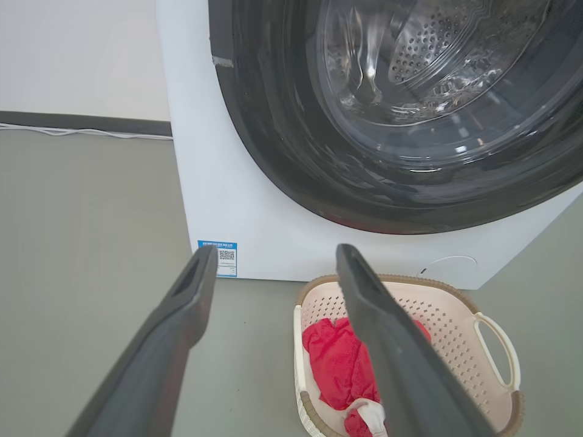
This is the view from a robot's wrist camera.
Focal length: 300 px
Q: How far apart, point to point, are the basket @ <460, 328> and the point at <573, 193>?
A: I get 26.7 centimetres.
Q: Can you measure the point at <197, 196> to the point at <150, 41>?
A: It comes to 53.0 centimetres.
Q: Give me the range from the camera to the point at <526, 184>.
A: I'd say 39.0 centimetres.
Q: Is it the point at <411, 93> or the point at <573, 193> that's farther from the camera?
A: The point at <573, 193> is the more distant one.
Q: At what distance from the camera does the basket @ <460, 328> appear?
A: 47.5 centimetres, roughly.
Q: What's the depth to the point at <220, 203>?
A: About 44.3 centimetres.
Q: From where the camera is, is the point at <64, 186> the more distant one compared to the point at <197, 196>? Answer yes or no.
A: Yes
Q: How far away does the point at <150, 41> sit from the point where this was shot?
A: 70.4 centimetres or so.
